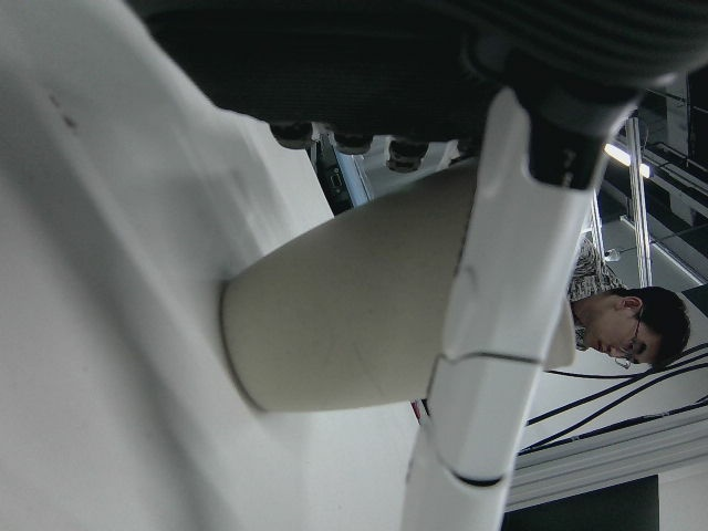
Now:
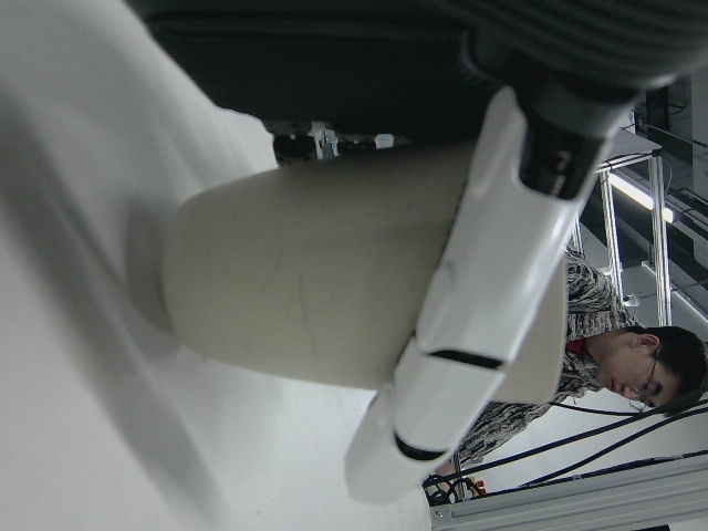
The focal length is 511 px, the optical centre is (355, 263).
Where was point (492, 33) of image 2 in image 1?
on the gripper
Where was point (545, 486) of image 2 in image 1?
[546, 448]
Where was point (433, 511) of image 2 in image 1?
hidden
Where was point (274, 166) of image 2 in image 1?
[297, 188]
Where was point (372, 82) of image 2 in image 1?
on the gripper
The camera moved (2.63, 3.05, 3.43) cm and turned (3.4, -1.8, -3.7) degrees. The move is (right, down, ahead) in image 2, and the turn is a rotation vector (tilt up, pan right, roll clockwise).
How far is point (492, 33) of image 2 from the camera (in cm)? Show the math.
In image 1: it moves with the camera, so can't triangulate
Depth: about 6.1 cm
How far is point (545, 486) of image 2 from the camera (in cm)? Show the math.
In image 1: (546, 448)
Lens distortion: small
Without the rotation = (546, 448) rotated by (-3.4, 1.8, 3.7) degrees = (556, 499)
Disparity in y = 499 - 486 = 13 px
Pixels from centre = 499 - 263 = 236 px
Depth = (focal length * move down - pixels from centre * move ahead) / disparity = (511 * 3.05 - 236 * 3.43) / 13 = (1558.55 - 809.48) / 13 = 749.07 / 13 = 57.6 cm
